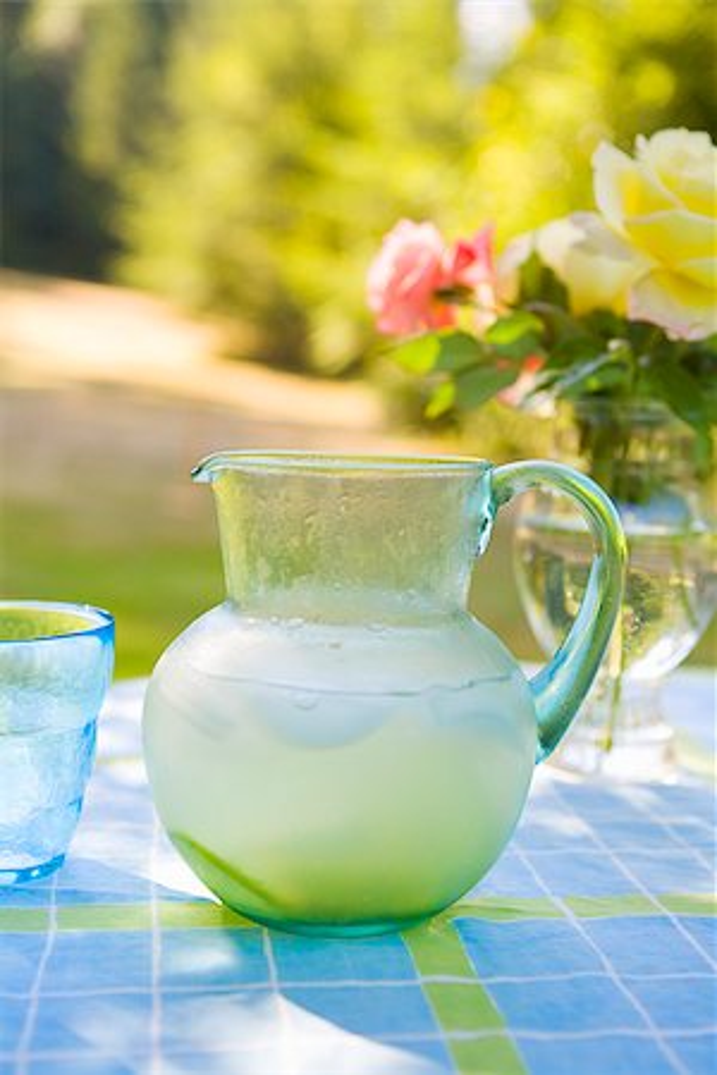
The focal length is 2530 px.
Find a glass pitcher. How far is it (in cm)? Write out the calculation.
Location: (359, 686)
Edges: (273, 925), (450, 457)
Apparent span = √((450 − 273)² + (925 − 457)²) = 500 px
Real span ≈ 21.5 cm
Distance = focal length × real span / apparent span = 2530 × 21.5 / 500 = 108.8 cm
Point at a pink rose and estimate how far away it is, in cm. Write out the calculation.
Location: (409, 280)
Edges: (405, 335), (414, 223)
Apparent span = √((414 − 405)² + (335 − 223)²) = 112 px
Real span ≈ 6.9 cm
Distance = focal length × real span / apparent span = 2530 × 6.9 / 112 = 155.9 cm
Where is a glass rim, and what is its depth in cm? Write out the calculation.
Location: (338, 464)
Edges: (199, 464), (491, 464)
Apparent span = 491 − 199 = 292 px
Real span ≈ 12.7 cm
Distance = focal length × real span / apparent span = 2530 × 12.7 / 292 = 110.0 cm
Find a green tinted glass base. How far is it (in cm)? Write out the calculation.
Location: (338, 925)
Edges: (235, 908), (424, 920)
Apparent span = √((424 − 235)² + (920 − 908)²) = 189 px
Real span ≈ 8.2 cm
Distance = focal length × real span / apparent span = 2530 × 8.2 / 189 = 109.8 cm
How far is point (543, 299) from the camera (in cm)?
149.5
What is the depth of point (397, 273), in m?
1.550
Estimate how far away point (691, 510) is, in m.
1.489
